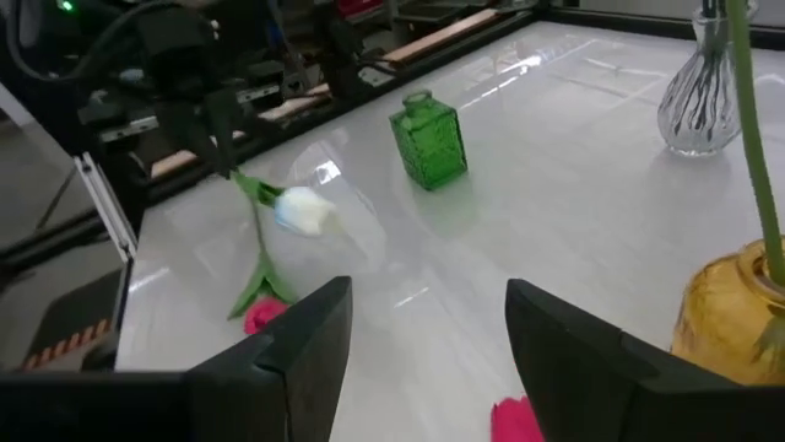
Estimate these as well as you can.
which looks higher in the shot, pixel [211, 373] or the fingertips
The fingertips
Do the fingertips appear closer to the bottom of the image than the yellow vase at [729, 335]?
No
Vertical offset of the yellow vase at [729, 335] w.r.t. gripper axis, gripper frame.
4.0 cm down
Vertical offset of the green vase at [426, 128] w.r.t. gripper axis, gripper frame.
0.8 cm up
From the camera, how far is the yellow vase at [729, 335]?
15.4 cm
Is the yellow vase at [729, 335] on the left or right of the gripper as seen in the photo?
Right
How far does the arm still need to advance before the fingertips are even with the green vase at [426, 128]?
28.7 cm
